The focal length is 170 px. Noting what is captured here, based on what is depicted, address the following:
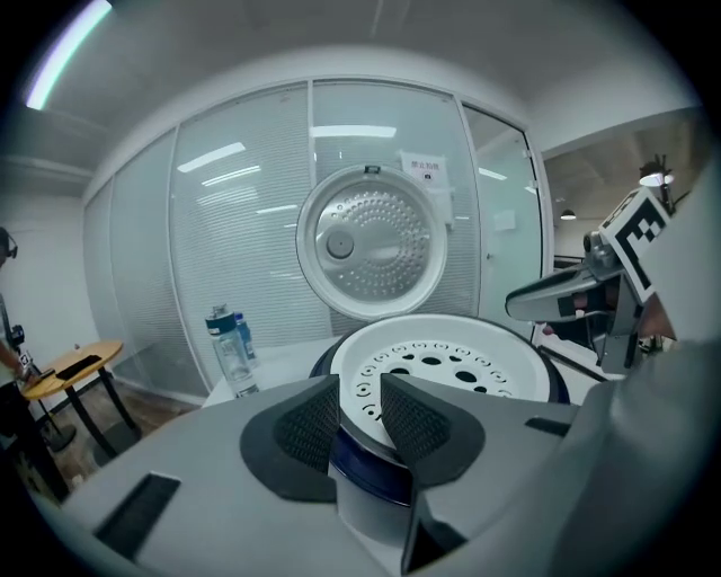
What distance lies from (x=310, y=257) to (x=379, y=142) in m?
1.05

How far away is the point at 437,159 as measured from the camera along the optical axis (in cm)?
88.4

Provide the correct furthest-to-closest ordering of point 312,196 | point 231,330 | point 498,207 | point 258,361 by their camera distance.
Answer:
1. point 498,207
2. point 258,361
3. point 231,330
4. point 312,196

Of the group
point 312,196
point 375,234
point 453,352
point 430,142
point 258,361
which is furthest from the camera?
point 430,142

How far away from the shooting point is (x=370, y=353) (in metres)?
0.23

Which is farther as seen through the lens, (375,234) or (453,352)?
(375,234)

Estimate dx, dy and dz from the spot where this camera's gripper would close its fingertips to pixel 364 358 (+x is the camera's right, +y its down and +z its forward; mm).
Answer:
(0, 38, 109)

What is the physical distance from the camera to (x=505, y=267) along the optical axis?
4.723ft

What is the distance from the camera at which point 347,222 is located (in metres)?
0.27

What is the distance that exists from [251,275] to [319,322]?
495mm

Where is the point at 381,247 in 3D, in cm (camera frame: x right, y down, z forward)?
(3.9, -7.5, 28.5)

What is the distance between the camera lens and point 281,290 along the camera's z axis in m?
0.94

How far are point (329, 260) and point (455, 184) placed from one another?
3.795ft

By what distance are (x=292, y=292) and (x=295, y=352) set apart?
0.43 metres

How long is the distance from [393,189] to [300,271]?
77.4cm

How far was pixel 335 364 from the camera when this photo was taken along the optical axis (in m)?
0.17

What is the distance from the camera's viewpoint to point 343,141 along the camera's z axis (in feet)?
2.69

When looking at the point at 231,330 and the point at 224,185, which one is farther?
the point at 224,185

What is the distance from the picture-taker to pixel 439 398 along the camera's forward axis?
0.234 ft

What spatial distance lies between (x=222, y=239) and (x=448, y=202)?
1.43m

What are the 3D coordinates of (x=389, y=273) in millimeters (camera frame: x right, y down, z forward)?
(53, -31, 293)

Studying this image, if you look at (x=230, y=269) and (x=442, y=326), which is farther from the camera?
(x=230, y=269)

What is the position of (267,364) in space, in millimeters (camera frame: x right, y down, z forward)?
(-324, 263, 538)

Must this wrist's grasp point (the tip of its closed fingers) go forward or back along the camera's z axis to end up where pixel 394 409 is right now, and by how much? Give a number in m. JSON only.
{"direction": "back", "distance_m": 0.021}

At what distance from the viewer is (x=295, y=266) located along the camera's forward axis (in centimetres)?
93.0

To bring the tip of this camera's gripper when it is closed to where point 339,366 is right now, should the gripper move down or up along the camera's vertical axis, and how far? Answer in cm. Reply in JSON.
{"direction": "down", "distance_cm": 2.8}

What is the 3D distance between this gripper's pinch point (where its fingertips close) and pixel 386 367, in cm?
11.2
